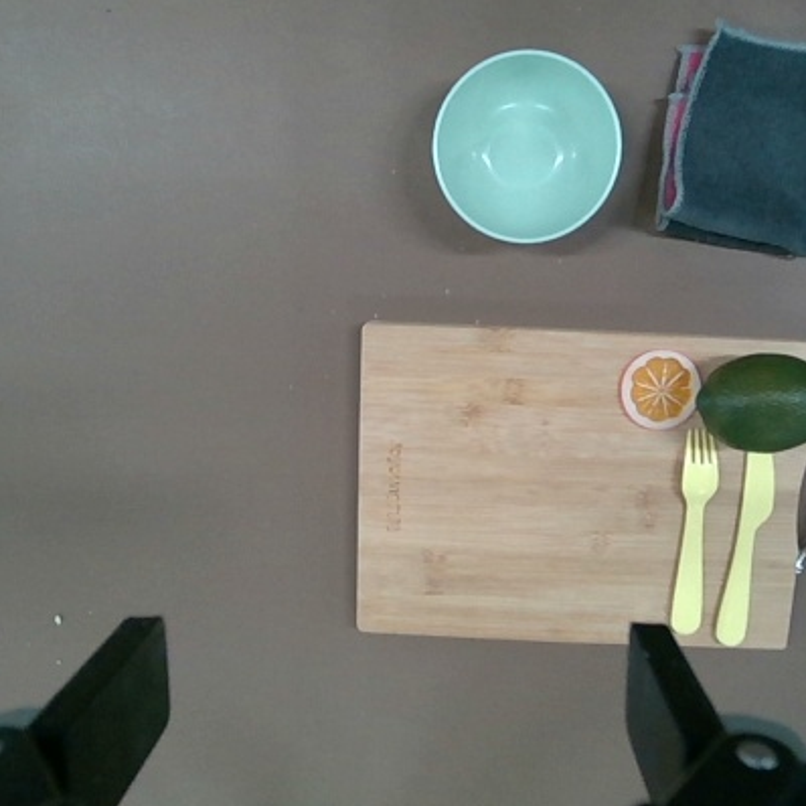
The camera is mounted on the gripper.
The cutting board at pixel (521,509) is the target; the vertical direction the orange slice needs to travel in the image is down.
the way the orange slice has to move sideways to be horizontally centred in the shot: left.
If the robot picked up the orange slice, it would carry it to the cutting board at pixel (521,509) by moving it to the left in the frame.
